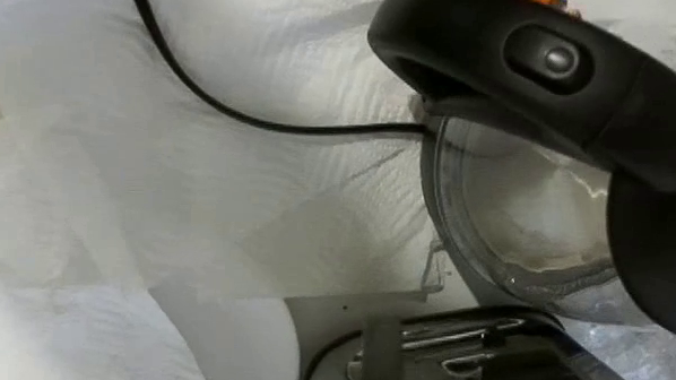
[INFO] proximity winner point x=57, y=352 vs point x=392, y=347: point x=392, y=347
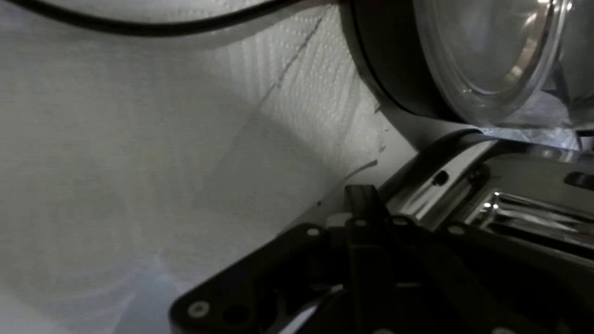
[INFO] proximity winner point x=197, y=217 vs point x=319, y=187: point x=197, y=217
